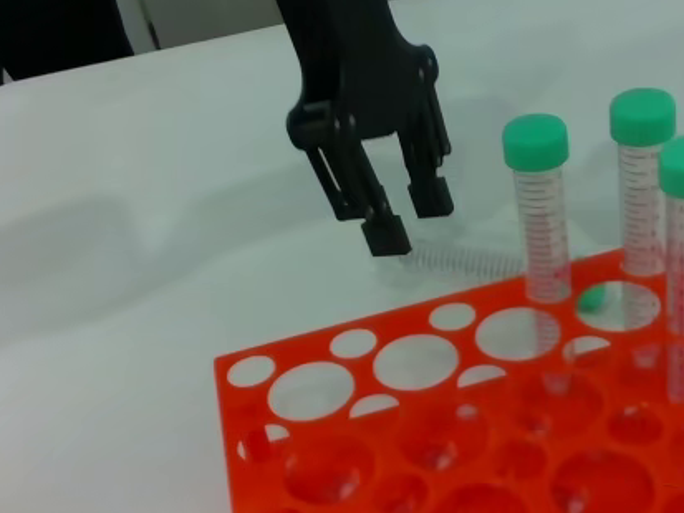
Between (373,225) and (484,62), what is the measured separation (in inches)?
9.84

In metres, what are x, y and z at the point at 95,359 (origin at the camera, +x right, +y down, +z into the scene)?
(-0.115, 0.048, 0.483)

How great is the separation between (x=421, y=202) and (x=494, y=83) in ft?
0.575

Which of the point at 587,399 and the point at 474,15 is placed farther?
the point at 474,15

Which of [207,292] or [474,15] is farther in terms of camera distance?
[474,15]

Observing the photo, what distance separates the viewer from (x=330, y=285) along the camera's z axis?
0.499 metres

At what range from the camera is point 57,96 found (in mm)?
737

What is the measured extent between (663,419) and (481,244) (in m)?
0.213

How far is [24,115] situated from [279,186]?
23.5cm

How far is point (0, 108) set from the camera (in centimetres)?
73.6

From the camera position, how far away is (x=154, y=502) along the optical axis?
403 millimetres

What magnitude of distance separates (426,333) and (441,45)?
1.305 feet

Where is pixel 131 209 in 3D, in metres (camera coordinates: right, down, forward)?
(-0.121, -0.027, 0.592)

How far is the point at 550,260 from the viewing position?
13.63 inches

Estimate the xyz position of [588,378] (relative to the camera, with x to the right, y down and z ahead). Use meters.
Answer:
(0.081, 0.040, 0.324)

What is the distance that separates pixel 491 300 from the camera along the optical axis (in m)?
0.364

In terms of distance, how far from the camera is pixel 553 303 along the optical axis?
35.4 cm

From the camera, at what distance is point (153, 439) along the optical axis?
43.2cm

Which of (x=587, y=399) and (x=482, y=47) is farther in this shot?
(x=482, y=47)

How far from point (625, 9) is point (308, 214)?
0.311 meters

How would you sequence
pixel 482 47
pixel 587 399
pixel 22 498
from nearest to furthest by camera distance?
1. pixel 587 399
2. pixel 22 498
3. pixel 482 47

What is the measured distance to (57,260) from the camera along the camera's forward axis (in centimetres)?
55.9

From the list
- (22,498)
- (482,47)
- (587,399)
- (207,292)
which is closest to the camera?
(587,399)
